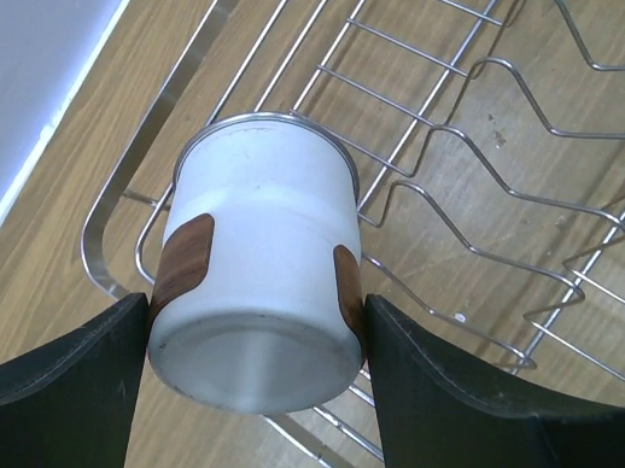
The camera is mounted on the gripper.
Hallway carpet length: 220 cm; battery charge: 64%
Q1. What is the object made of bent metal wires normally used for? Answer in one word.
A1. Drying

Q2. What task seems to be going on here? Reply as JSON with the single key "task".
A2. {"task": "placing a cup on a wire rack or picking it up from there"}

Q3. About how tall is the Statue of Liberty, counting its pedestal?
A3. It is about 93 metres tall from the ground to the tip of the torch.

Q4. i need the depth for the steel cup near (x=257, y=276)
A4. Approx. 0.121 metres

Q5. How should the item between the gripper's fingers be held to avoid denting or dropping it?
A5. Gently but firmly, by its sides

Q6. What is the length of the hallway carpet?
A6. 220 cm

